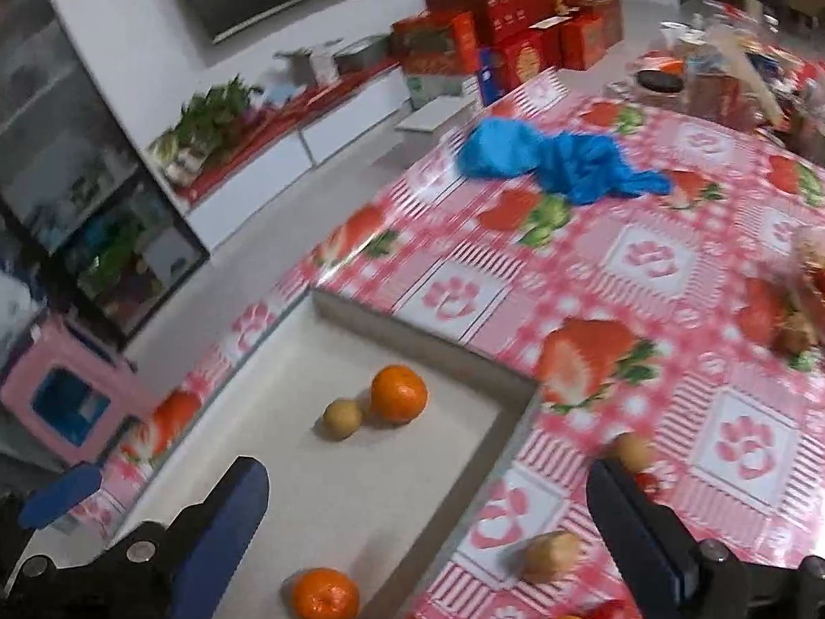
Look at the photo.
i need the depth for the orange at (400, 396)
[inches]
Depth: 10.6 inches.
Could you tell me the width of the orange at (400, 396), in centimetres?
Looks like 3.8 centimetres.
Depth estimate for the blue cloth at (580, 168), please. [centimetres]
38.4 centimetres, roughly.
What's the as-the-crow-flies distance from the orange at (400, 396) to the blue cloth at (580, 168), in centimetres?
It's about 29.8 centimetres.
